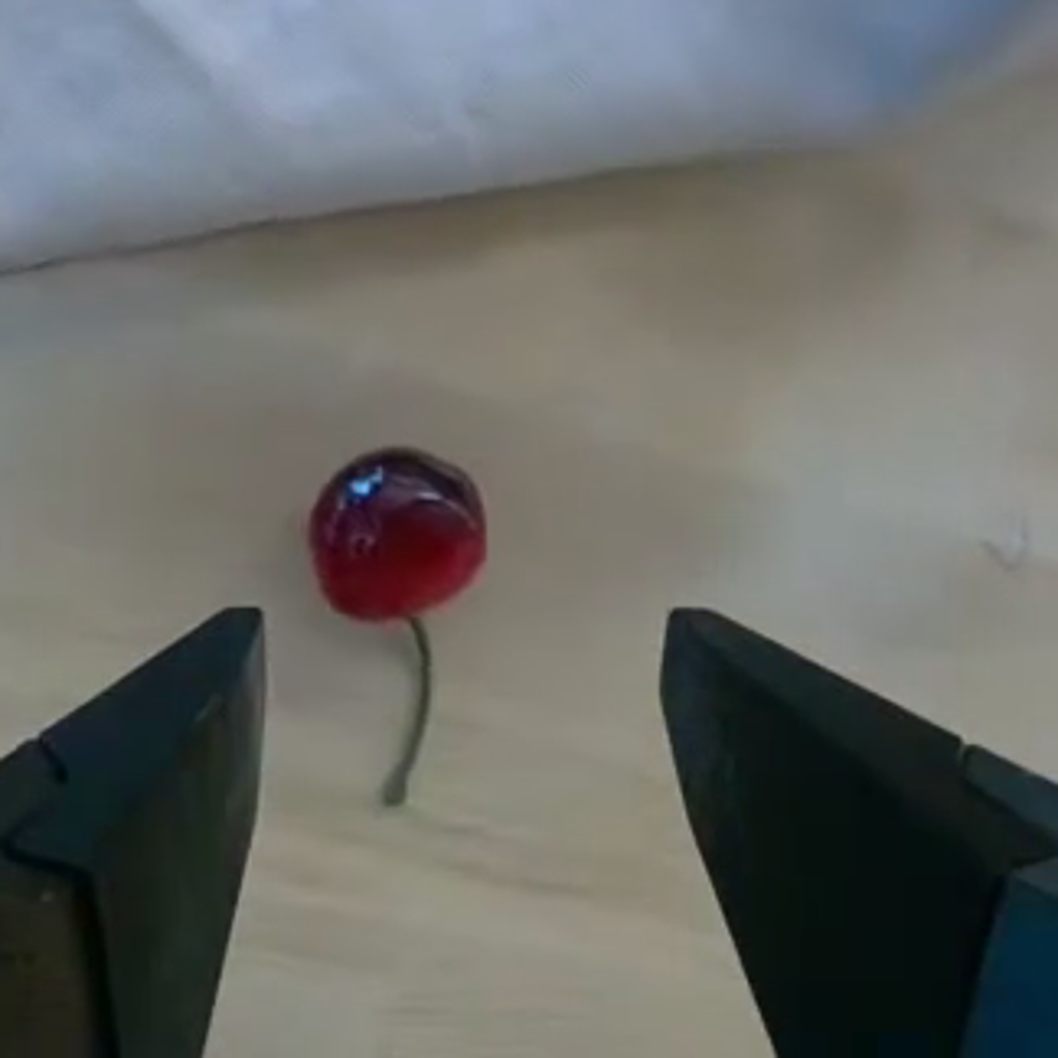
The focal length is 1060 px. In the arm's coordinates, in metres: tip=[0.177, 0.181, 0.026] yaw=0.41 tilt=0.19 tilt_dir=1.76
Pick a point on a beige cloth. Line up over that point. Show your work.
Beige cloth: pixel (315, 47)
Going straight down, the gripper lands at: (461, 596)
Gap right in the picture ≈ -0.018 m
Gap up in the picture ≈ 0.067 m
Picture right, in the arm's axes = (cos(yaw), sin(yaw)) = (cos(0.41), sin(0.41)) = (0.917, 0.399)
Picture up, in the arm's axes = (-sin(yaw), cos(yaw)) = (-0.399, 0.917)
Move = gap right * picture right + gap up * picture up = -0.018 * (0.917, 0.399) + 0.067 * (-0.399, 0.917) = (-0.043, 0.054) m
Target = tip + move = (0.177, 0.181) + (-0.043, 0.054) = (0.134, 0.235) m
Distance to move = sqrt((-0.043)^2 + 0.054^2) = 0.069 m
Already lined up (within 0.02 m)? 0.069 >= 0.02, so no
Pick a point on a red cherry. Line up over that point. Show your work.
Red cherry: pixel (396, 537)
Going straight down, the gripper lands at: (461, 596)
Gap right in the picture ≈ -0.008 m
Gap up in the picture ≈ 0.008 m
Picture right, in the arm's axes = (cos(yaw), sin(yaw)) = (cos(0.41), sin(0.41)) = (0.917, 0.399)
Picture up, in the arm's axes = (-sin(yaw), cos(yaw)) = (-0.399, 0.917)
Move = gap right * picture right + gap up * picture up = -0.008 * (0.917, 0.399) + 0.008 * (-0.399, 0.917) = (-0.011, 0.004) m
Target = tip + move = (0.177, 0.181) + (-0.011, 0.004) = (0.166, 0.185) m
Distance to move = sqrt((-0.011)^2 + 0.004^2) = 0.012 m
Already lined up (within 0.02 m)? 0.012 < 0.02, so yes
